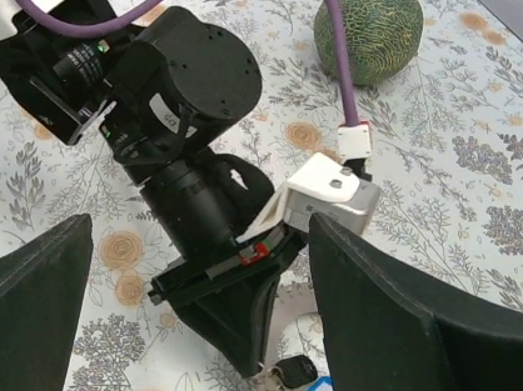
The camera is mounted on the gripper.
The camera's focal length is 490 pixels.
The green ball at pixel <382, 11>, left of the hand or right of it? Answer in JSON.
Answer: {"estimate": "right"}
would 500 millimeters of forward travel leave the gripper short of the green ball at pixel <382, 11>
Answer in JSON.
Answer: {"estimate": false}
